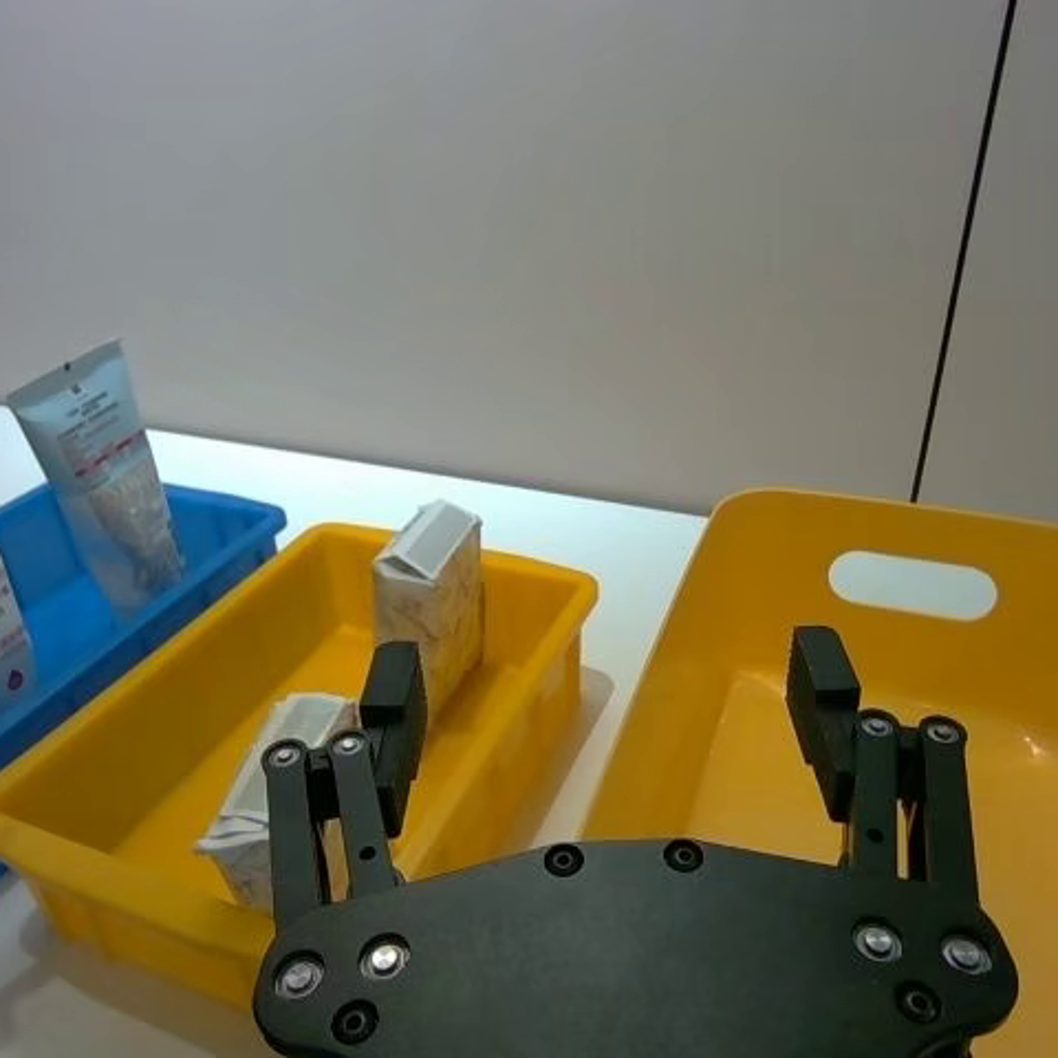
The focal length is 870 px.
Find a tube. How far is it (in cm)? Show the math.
Pixel: (76, 413)
Edges: (62, 506), (153, 462)
Span in pixels = sqrt((153 - 62)**2 + (506 - 462)**2) = 101 px
Real span ~ 5.1 cm
Depth = focal length * real span / span in pixels = 870 * 5.1 / 101 = 43.9 cm
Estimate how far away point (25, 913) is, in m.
0.368
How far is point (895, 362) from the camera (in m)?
0.569
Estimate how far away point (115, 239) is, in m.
0.707
